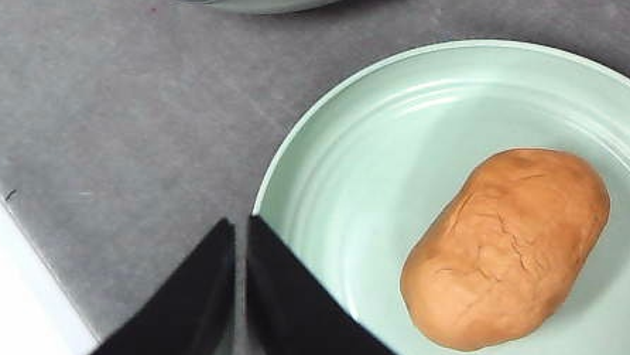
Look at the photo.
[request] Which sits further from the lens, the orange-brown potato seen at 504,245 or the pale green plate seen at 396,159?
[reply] The pale green plate.
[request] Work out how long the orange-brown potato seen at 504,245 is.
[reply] 3.5 inches.
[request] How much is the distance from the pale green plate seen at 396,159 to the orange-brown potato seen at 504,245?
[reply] 3.2 inches.
